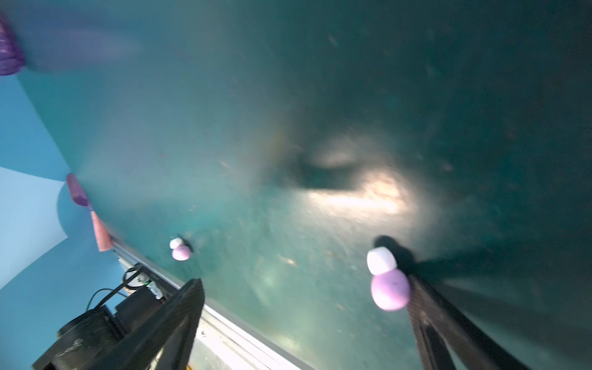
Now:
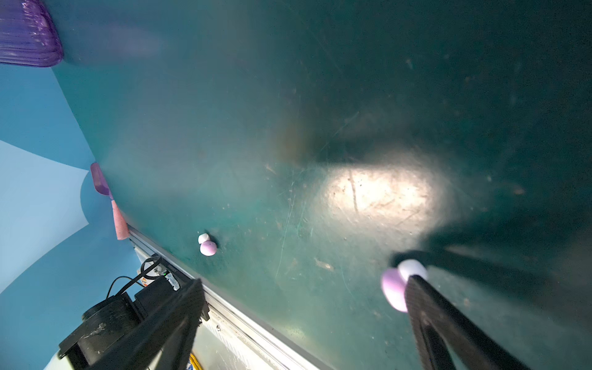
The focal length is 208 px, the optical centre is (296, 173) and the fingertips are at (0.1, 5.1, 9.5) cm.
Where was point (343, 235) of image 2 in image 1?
[298, 228]
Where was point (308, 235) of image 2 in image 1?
[268, 231]
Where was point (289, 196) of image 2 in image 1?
[249, 193]
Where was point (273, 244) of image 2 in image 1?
[239, 243]
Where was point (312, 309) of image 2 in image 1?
[283, 307]
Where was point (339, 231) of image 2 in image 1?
[294, 223]
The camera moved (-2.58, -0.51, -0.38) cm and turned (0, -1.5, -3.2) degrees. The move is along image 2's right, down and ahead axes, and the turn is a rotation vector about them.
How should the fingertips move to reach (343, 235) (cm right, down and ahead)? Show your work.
Match in image 1: (298, 228)
Lens distortion: small
Corrected for the turn = (298, 228) rotated by (0, 1.5, 3.2) degrees = (300, 228)
Parallax in x = 300 - 343 = -43 px
Pixels from centre = 300 - 296 = 4 px
Depth = (focal length * move right - pixels from centre * move ahead) / parallax = (208 * (-2.58) - 4 * (-0.38)) / (-43) = (-536.64 - (-1.52)) / (-43) = -535.12 / (-43) = 12.4 cm
Right of the camera: about 2.8 cm
Down from the camera: about 3.5 cm
From the fingertips = (right, down, depth) - fingertips = (2.8, 3.5, 12.4) - (0.1, 5.1, 9.5) = (2.7, -1.6, 2.9) cm
Would closing now pinch that exact spot? no
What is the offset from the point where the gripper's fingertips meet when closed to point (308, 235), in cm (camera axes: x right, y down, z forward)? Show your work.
Match in image 1: (268, 231)
Lens distortion: small
Corrected for the turn = (268, 231) rotated by (0, 1.5, 3.2) degrees = (270, 229)
Parallax in x = 270 - 308 = -38 px
Pixels from centre = 270 - 296 = -26 px
Depth = (focal length * move right - pixels from centre * move ahead) / parallax = (208 * (-2.58) - (-26) * (-0.38)) / (-38) = (-536.64 - 9.88) / (-38) = -546.52 / (-38) = 14.4 cm
Right of the camera: about 0.8 cm
Down from the camera: about 4.1 cm
From the fingertips = (right, down, depth) - fingertips = (0.8, 4.1, 14.4) - (0.1, 5.1, 9.5) = (0.7, -1.0, 4.9) cm
Would closing now pinch that exact spot? no
